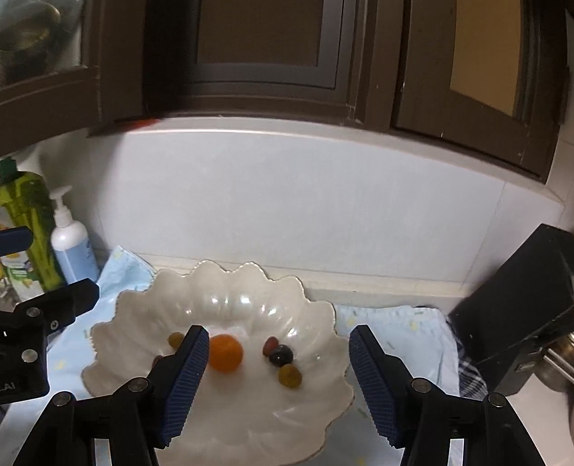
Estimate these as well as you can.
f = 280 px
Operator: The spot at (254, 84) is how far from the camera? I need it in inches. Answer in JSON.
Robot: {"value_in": 15.9}
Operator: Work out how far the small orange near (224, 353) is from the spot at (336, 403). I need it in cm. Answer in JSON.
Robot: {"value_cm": 13.1}
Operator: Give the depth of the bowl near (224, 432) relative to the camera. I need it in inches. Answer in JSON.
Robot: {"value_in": 8.8}
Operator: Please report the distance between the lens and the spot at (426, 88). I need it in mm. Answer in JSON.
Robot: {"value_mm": 318}
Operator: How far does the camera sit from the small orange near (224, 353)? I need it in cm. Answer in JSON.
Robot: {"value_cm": 27.9}
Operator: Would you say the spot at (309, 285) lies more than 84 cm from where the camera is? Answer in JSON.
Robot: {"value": false}
